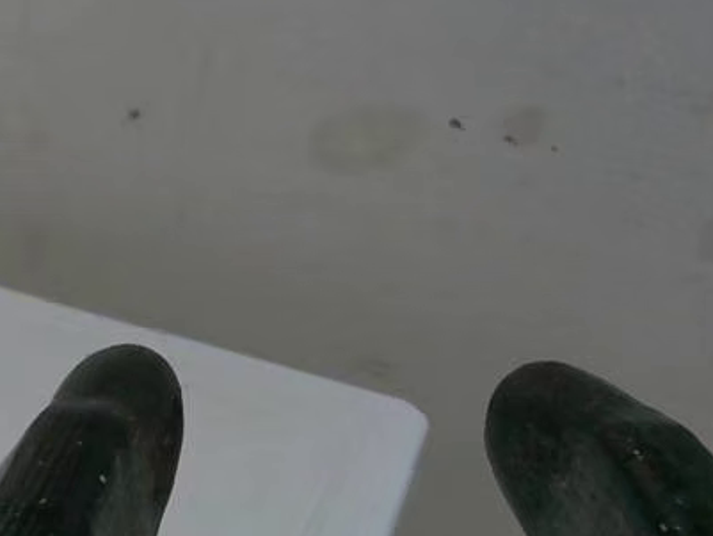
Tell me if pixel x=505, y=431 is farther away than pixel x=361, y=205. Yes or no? no
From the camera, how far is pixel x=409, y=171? 52.8cm
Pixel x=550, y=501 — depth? 8.8cm
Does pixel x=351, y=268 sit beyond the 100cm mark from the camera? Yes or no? no
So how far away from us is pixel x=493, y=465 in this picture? 10.5cm
